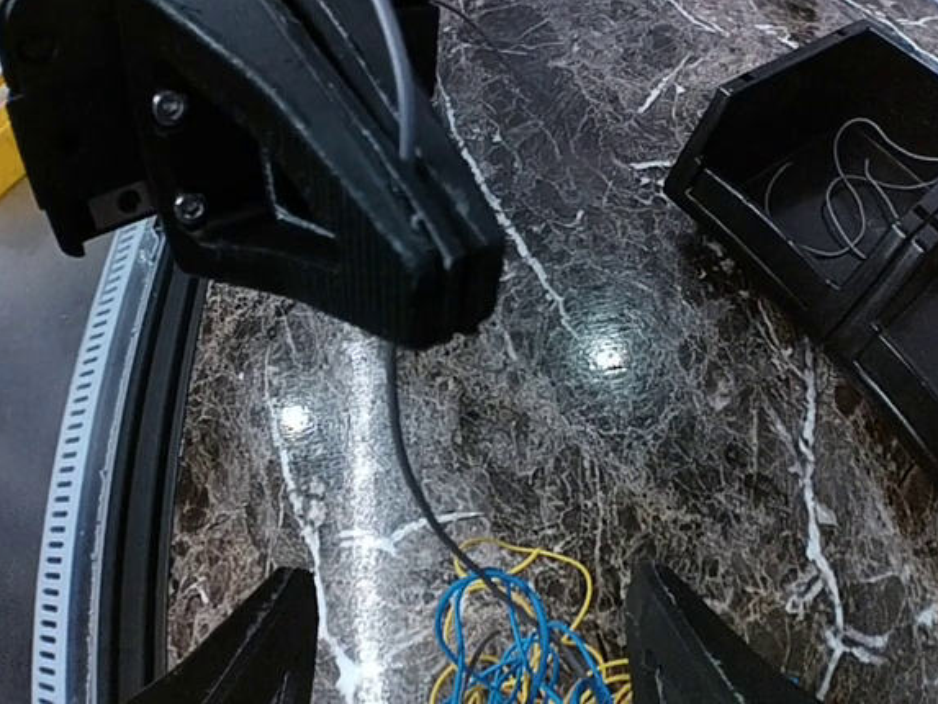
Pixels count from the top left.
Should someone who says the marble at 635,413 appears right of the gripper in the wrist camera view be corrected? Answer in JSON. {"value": "no"}
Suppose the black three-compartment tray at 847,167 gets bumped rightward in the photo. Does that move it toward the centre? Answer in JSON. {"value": "no"}
